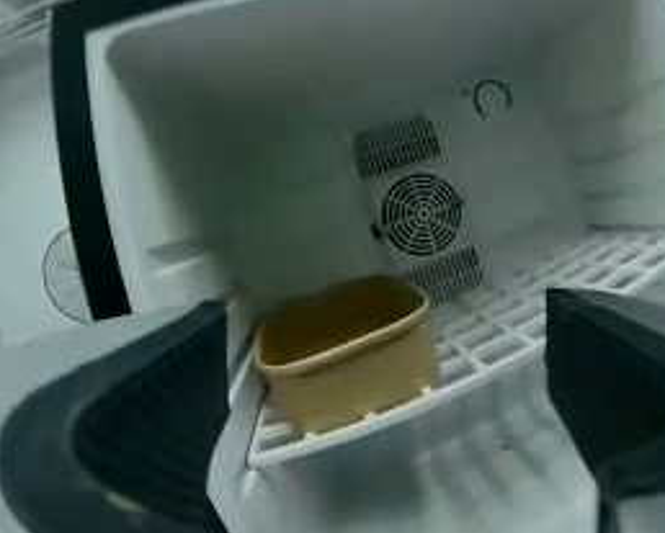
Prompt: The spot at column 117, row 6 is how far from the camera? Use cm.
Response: Around 15.3 centimeters.

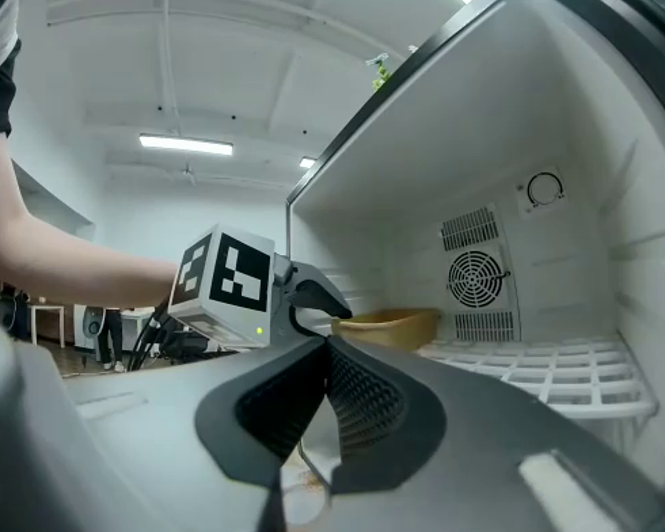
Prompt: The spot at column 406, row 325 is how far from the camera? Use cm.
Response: Around 26.0 centimeters.

